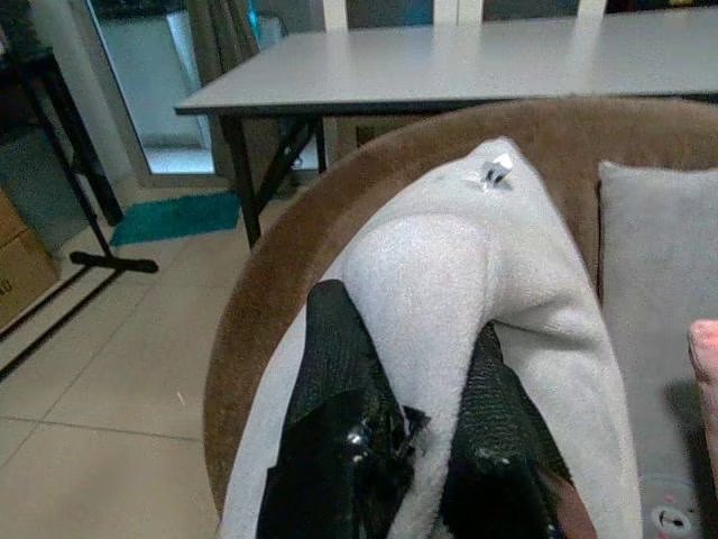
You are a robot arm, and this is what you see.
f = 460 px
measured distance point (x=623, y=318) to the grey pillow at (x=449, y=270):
46.7 cm
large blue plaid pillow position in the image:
no large blue plaid pillow visible
